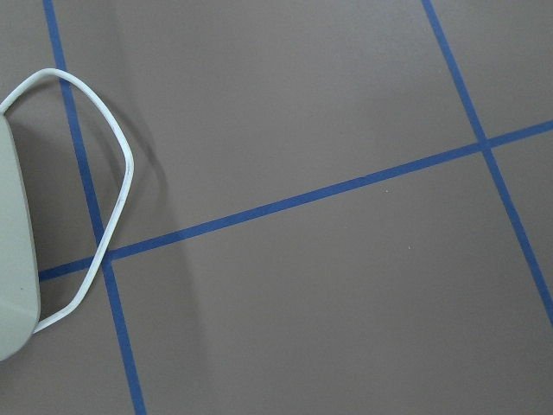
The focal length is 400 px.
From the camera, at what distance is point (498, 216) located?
0.411 meters

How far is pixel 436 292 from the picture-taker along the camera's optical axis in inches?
15.62

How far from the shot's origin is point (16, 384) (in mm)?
374

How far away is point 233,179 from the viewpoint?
41.0 cm

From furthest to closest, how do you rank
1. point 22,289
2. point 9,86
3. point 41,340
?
point 9,86 → point 41,340 → point 22,289

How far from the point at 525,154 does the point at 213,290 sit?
1.159 feet

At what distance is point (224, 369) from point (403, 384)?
6.76 inches

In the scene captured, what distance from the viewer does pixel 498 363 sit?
0.387 m

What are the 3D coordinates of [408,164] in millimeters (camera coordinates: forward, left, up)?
(417, -137, 46)

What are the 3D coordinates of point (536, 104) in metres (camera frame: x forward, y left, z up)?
(0.431, -0.280, 0.113)

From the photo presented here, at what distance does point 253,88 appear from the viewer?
1.399 ft

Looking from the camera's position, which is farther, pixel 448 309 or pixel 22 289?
pixel 448 309

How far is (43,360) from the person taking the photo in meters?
0.378

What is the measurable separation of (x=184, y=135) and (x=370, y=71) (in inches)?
8.27

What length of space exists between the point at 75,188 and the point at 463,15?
18.01 inches

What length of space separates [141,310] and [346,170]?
24.6 cm

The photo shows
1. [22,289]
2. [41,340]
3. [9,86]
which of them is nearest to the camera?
[22,289]

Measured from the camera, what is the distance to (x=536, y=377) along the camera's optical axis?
0.386 metres

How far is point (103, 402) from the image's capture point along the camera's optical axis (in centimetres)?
37.3

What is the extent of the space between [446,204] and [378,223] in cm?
7.3

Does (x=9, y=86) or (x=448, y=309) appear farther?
(x=9, y=86)

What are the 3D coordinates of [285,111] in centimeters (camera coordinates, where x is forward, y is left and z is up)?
(42.3, -1.0, 10.3)

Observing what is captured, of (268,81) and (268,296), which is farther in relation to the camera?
(268,81)
